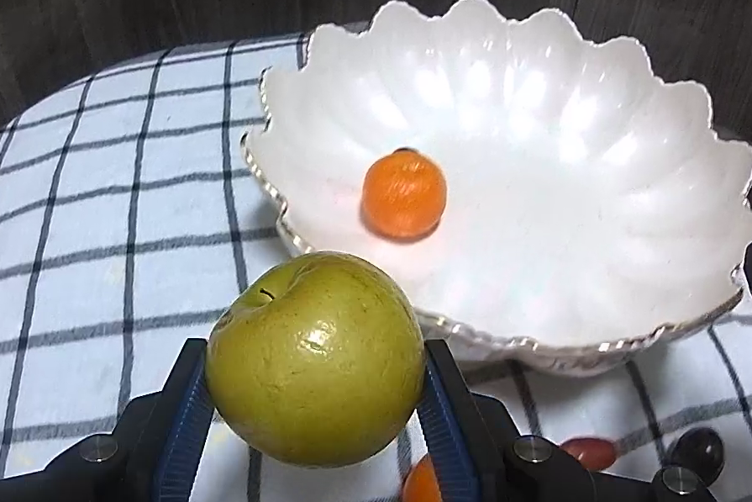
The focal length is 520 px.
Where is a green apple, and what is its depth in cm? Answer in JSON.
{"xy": [318, 355], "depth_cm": 9.1}
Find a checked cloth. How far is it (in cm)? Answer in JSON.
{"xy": [93, 237], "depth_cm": 28.9}
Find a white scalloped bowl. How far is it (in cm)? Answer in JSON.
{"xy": [597, 226], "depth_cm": 26.8}
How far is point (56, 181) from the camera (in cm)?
32.5
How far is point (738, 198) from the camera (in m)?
0.206
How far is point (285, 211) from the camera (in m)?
0.218
